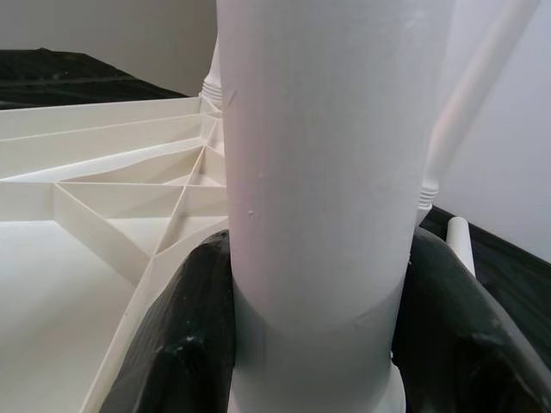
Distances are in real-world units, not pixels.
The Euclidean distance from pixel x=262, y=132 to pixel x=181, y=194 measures 0.249 m.
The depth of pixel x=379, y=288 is 0.062 m.
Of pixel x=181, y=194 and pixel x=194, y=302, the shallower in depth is pixel x=194, y=302.
